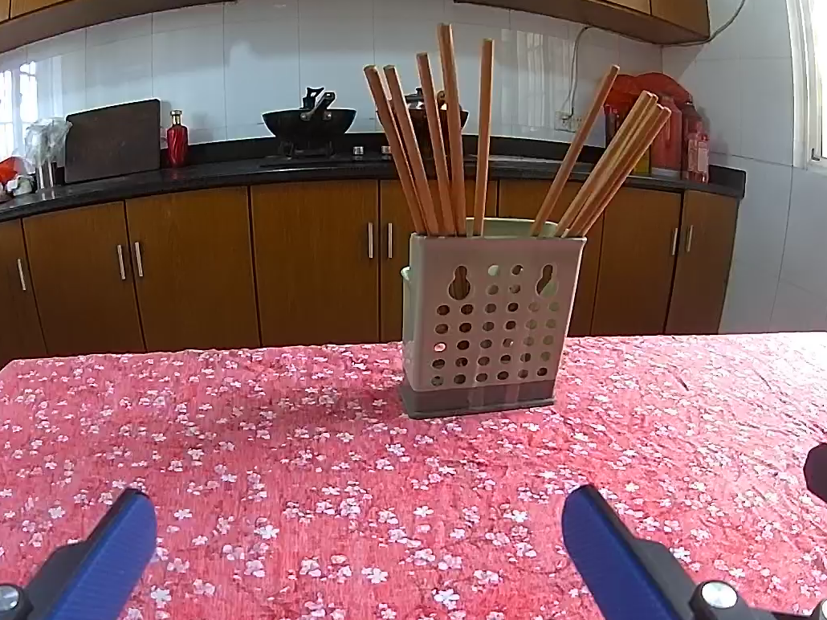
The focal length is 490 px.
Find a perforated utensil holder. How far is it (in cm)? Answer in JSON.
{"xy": [490, 302], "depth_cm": 34.5}
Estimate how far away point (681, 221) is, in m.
1.536
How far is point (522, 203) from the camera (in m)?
1.460
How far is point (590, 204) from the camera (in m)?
0.311
